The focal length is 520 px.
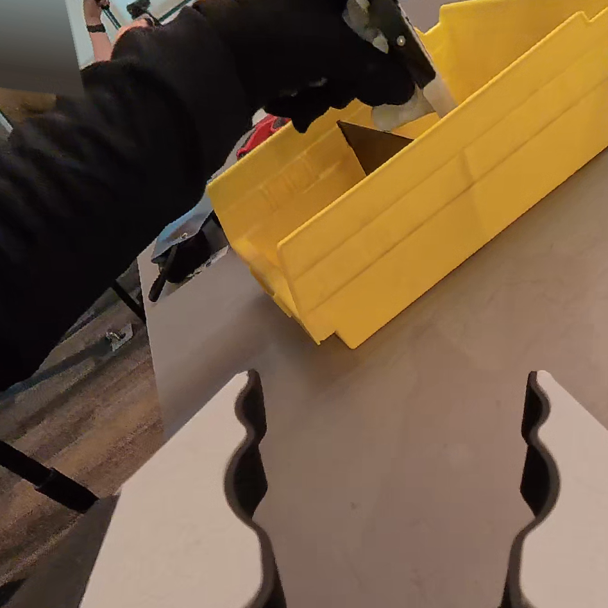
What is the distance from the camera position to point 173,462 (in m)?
0.097

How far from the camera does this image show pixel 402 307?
1.287 ft

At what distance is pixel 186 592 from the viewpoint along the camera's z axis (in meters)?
0.068

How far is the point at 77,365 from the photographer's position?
2.800m

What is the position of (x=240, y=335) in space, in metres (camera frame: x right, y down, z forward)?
(-0.055, 0.039, 0.510)

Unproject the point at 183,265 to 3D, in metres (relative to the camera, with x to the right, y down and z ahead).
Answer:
(-0.148, -0.033, 0.747)

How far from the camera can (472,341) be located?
0.328 metres

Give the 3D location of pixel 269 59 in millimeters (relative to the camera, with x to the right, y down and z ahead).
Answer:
(-16, -155, 411)

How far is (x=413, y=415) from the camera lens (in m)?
0.307

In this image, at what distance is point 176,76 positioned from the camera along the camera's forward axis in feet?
1.297

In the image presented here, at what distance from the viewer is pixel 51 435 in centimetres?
234.5

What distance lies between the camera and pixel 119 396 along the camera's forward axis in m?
2.277
